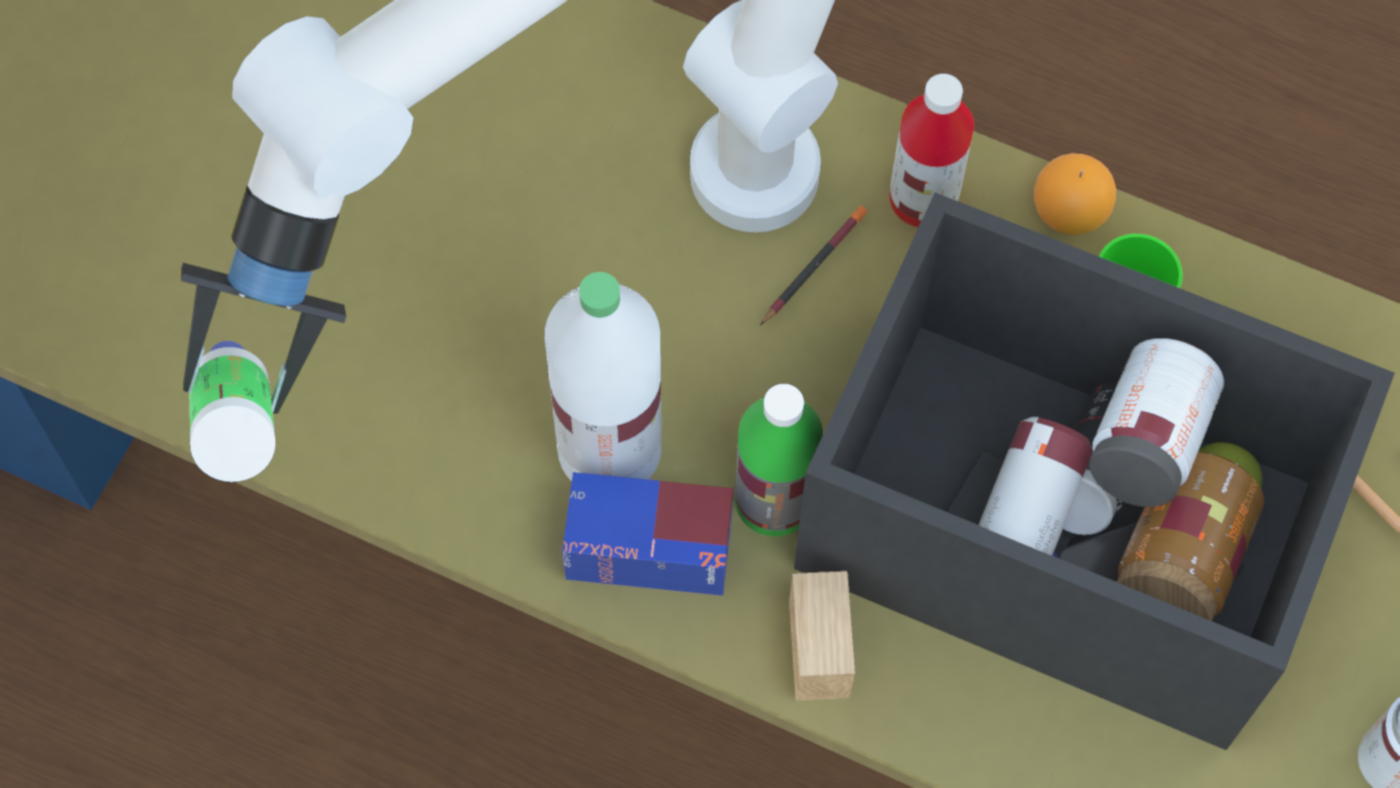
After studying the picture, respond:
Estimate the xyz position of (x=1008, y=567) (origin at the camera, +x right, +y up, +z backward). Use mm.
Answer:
(231, -130, -1942)

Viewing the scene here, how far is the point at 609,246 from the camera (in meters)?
2.265

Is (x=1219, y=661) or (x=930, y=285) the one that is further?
(x=930, y=285)

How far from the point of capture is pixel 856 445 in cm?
209.5

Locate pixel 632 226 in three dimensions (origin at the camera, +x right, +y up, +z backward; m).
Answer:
(-0.059, 0.147, -2.273)

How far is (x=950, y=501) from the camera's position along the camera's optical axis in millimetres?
2171

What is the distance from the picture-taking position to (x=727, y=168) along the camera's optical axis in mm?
2231

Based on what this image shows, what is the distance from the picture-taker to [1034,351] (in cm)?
218.1

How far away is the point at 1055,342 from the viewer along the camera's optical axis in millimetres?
2150

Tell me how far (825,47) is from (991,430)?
50.99 inches

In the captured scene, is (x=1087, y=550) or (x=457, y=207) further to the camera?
(x=457, y=207)

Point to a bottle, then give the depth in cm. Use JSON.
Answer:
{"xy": [605, 380], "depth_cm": 195.6}

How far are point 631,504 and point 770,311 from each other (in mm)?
242

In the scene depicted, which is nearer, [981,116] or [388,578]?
[388,578]

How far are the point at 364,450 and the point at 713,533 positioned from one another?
0.318 metres

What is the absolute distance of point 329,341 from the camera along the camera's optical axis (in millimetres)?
2227

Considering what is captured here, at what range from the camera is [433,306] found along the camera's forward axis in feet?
7.352

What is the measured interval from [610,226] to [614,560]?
13.28 inches
